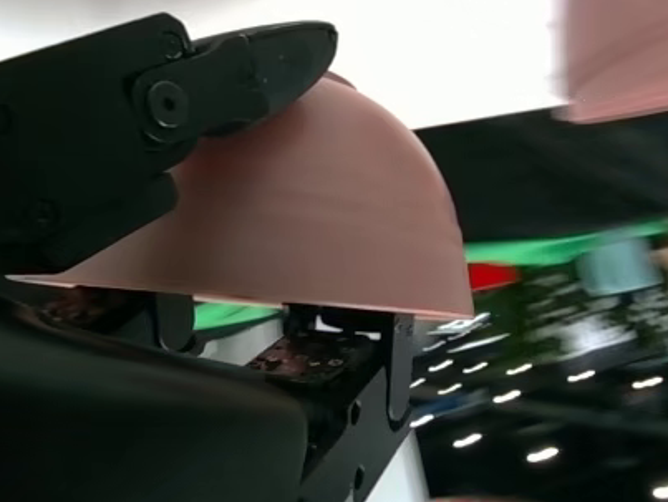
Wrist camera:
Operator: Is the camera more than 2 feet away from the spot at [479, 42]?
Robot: No
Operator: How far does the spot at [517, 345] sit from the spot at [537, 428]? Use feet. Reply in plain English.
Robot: It comes to 2.8 feet.
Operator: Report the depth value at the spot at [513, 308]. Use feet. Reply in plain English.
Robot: It's roughly 13.0 feet from the lens.
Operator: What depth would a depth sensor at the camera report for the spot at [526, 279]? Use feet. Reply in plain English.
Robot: Roughly 12.8 feet from the viewpoint.
